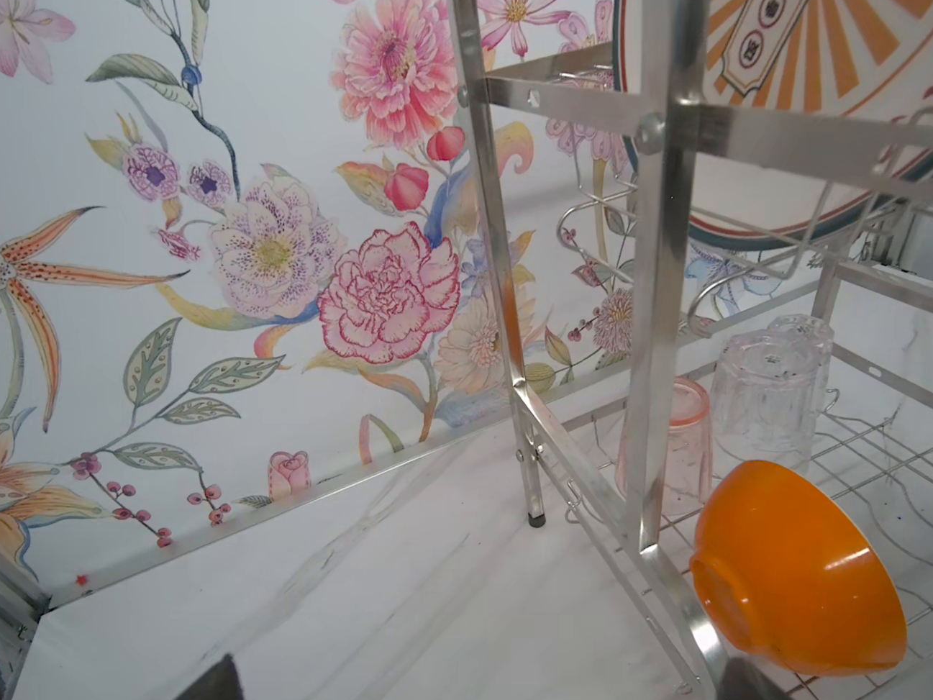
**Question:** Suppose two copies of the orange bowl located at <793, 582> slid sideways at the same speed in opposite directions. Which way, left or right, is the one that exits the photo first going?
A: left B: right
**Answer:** B

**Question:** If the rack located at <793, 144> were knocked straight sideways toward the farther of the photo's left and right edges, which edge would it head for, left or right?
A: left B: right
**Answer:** A

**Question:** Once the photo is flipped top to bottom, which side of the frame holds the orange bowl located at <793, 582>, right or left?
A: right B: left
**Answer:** A

